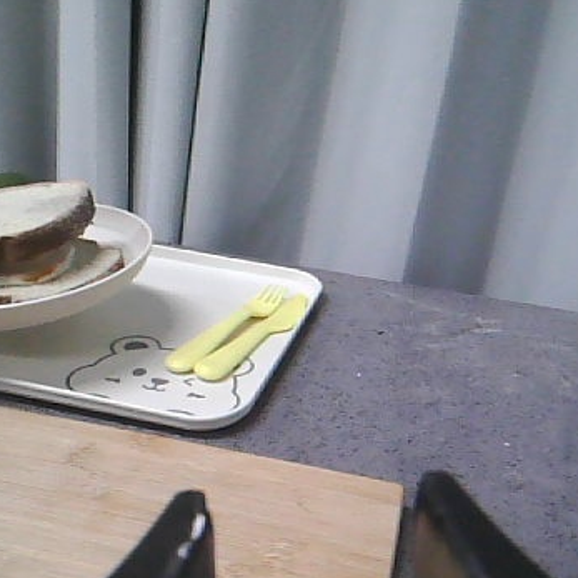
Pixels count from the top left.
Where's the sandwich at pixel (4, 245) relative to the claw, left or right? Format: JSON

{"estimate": "left"}

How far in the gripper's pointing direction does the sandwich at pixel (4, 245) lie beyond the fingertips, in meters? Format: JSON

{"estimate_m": 0.394}

